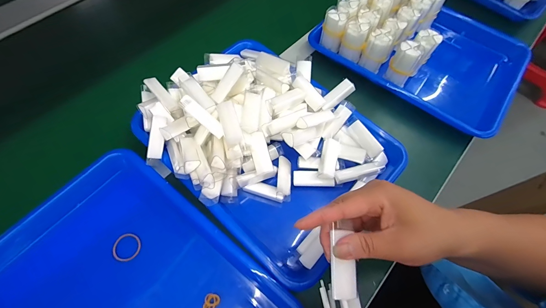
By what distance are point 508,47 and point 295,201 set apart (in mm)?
491

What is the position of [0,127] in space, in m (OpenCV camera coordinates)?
(-1.272, -0.123, 1.260)

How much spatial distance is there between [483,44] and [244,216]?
553mm

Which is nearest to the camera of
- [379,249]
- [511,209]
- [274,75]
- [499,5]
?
[379,249]

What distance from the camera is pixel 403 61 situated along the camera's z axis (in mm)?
403

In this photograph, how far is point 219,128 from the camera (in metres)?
0.34

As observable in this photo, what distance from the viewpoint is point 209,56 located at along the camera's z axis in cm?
42.3

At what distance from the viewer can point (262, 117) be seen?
1.168 ft

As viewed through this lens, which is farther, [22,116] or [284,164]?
[22,116]

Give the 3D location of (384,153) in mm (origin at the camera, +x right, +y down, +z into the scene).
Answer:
(161, -1, 388)

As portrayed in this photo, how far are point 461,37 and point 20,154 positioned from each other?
1.82 metres

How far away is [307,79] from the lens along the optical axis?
1.322ft

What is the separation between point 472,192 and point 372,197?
1.83m

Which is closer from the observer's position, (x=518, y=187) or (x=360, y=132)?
(x=360, y=132)

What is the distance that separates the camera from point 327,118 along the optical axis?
1.256 feet

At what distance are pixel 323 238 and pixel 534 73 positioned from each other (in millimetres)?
1713

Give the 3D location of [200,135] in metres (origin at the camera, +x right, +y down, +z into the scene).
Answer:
(-0.097, -0.025, 0.361)

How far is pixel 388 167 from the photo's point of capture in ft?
1.26

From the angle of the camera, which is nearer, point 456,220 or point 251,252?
point 456,220

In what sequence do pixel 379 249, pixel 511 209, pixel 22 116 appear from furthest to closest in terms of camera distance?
pixel 22 116, pixel 511 209, pixel 379 249

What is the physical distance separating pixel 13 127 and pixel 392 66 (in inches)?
67.13

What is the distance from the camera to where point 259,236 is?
0.34 metres

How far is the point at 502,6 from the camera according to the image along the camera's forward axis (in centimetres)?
53.1
